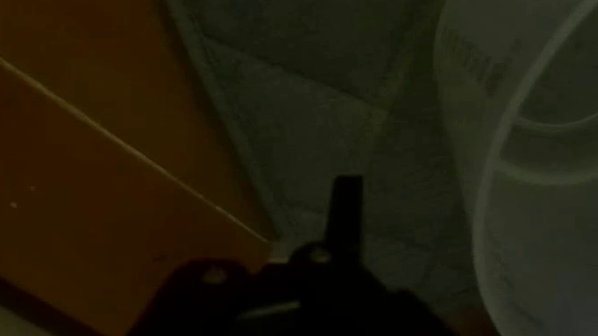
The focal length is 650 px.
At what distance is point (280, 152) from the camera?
0.257 metres

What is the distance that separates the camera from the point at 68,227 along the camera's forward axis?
0.275 metres

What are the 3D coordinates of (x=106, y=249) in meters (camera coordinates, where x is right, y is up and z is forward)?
(-0.077, -0.033, 0.280)

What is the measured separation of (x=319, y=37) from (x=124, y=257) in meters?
0.124

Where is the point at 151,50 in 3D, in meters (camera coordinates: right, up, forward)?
(-0.053, 0.043, 0.242)

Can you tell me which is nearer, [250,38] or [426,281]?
[250,38]

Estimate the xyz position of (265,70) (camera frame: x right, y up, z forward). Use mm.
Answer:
(-12, 36, 242)

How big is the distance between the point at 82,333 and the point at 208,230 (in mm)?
78

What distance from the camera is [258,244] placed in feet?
0.916

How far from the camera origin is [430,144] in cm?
25.6

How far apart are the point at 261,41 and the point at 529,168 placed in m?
0.116

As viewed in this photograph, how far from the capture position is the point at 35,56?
0.243 m

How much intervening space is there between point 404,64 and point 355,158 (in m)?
0.043

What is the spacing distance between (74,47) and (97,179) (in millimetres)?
53

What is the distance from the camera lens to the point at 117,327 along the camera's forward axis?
0.979 feet

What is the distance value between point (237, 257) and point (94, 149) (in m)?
0.072

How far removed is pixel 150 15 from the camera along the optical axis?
23.6 centimetres

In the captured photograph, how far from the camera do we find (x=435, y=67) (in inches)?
9.22

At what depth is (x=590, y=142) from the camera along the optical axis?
0.248 metres

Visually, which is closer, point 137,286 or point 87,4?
point 87,4
